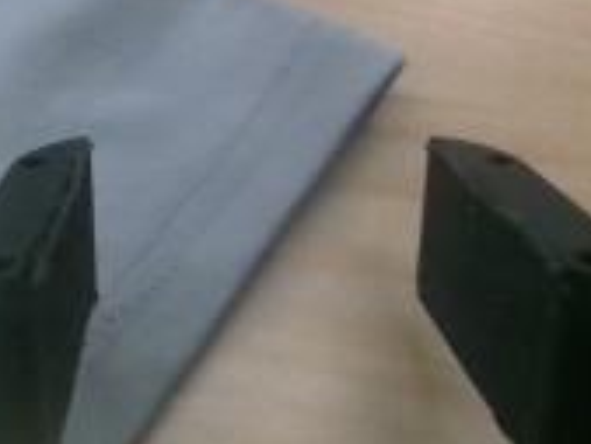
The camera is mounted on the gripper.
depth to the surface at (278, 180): 0.110m
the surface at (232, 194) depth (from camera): 0.108m
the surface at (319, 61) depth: 0.122m
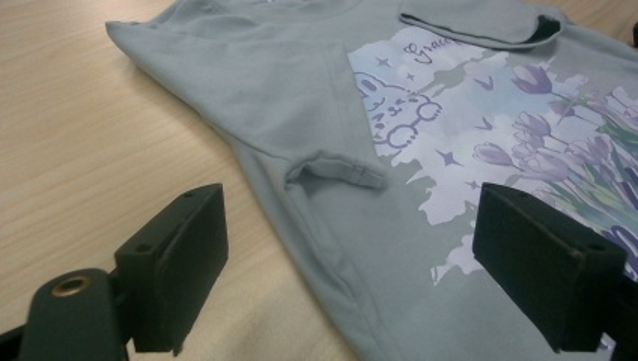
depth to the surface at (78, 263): 0.144m
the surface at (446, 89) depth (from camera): 0.228m
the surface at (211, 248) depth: 0.088m
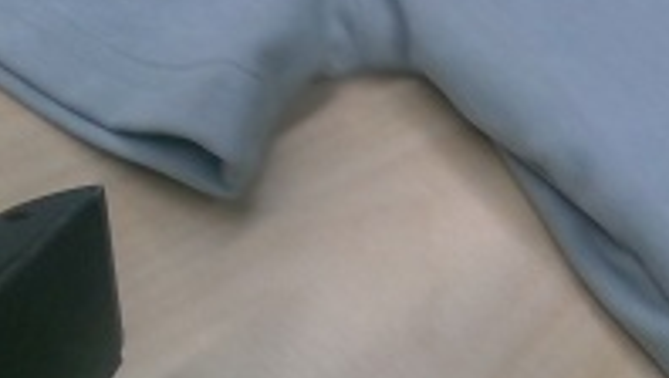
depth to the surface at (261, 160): 0.146m
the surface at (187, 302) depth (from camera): 0.131m
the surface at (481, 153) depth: 0.151m
